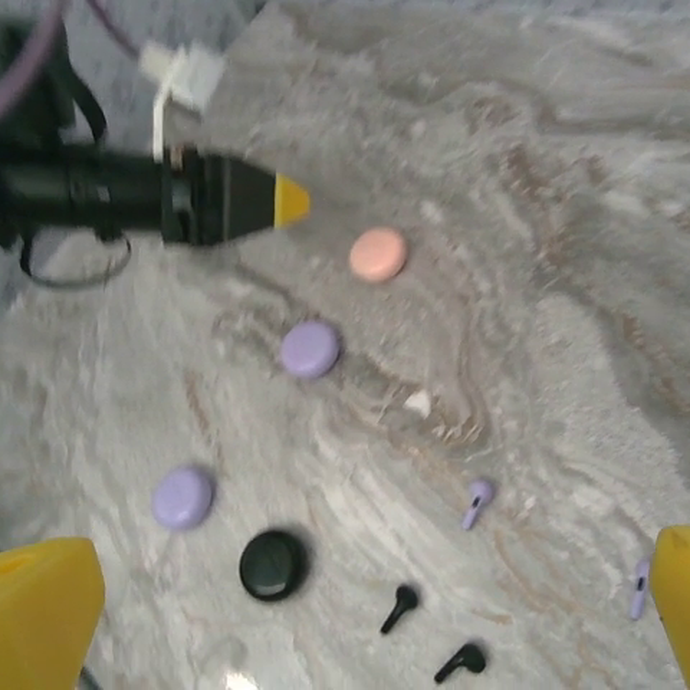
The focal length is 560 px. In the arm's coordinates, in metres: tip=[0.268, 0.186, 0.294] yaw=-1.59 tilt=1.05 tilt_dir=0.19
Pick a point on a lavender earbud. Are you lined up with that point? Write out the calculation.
Lavender earbud: at (480, 489)
Going straight down, the gripper lands at: (545, 651)
Error right in the picture ≈ -0.025 m
Error up in the picture ≈ 0.094 m
Picture right, in the arm's axes = (cos(yaw), sin(yaw)) = (cos(-1.59), sin(-1.59)) = (-0.019, -1.000)
Picture up, in the arm's axes = (-sin(yaw), cos(yaw)) = (1.000, -0.019)
Move = error right * picture right + error up * picture up = -0.025 * (-0.019, -1.000) + 0.094 * (1.000, -0.019) = (0.094, 0.023) m
New position = tip + move = (0.268, 0.186) + (0.094, 0.023) = (0.362, 0.209) m
Distance to move = sqrt(0.094^2 + 0.023^2) = 0.097 m
Lined up (within 0.02 m)? 0.097 >= 0.02, so no
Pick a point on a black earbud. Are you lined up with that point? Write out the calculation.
Black earbud: at (407, 600)
Going straight down, the gripper lands at: (545, 651)
Error right in the picture ≈ -0.077 m
Error up in the picture ≈ 0.030 m
Picture right, in the arm's axes = (cos(yaw), sin(yaw)) = (cos(-1.59), sin(-1.59)) = (-0.019, -1.000)
Picture up, in the arm's axes = (-sin(yaw), cos(yaw)) = (1.000, -0.019)
Move = error right * picture right + error up * picture up = -0.077 * (-0.019, -1.000) + 0.030 * (1.000, -0.019) = (0.031, 0.076) m
New position = tip + move = (0.268, 0.186) + (0.031, 0.076) = (0.299, 0.262) m
Distance to move = sqrt(0.031^2 + 0.076^2) = 0.082 m
Lined up (within 0.02 m)? 0.082 >= 0.02, so no
